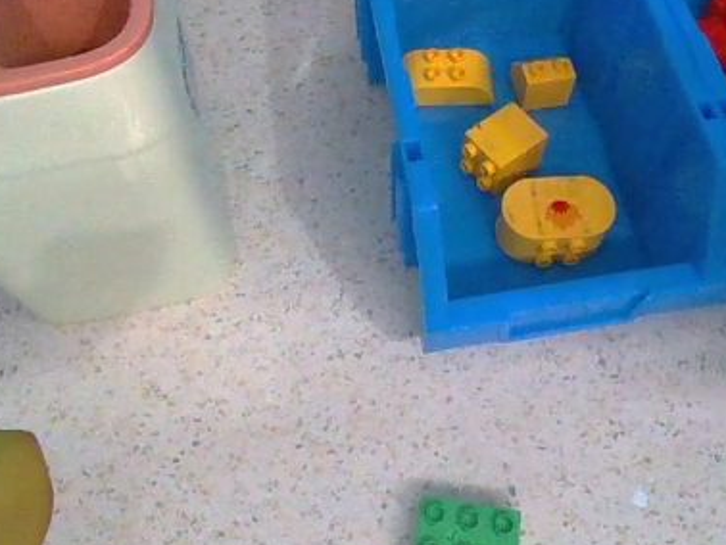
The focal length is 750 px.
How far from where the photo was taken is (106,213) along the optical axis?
1.084ft

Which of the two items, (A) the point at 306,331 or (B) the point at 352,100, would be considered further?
(B) the point at 352,100

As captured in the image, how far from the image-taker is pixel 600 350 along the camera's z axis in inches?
16.14

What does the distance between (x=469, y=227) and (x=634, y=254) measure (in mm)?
96

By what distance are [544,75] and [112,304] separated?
0.939 ft

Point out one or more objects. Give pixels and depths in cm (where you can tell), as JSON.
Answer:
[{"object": "flat green brick", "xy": [467, 536], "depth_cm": 35.6}, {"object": "blue tray", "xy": [385, 68]}]

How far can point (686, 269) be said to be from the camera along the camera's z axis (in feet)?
1.201

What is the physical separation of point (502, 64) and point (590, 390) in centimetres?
22.4

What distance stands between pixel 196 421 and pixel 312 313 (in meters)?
0.083

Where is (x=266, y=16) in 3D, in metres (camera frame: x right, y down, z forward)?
(-0.069, -0.183, 0.523)

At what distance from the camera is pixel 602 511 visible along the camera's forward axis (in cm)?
37.5

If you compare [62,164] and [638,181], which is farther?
[638,181]

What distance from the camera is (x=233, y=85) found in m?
0.497

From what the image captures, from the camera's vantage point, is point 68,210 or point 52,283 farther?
point 52,283

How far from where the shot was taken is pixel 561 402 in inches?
15.70

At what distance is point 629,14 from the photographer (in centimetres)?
38.9

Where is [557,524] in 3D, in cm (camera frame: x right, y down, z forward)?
(9.6, 12.3, 37.4)

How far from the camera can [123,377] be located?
415 millimetres
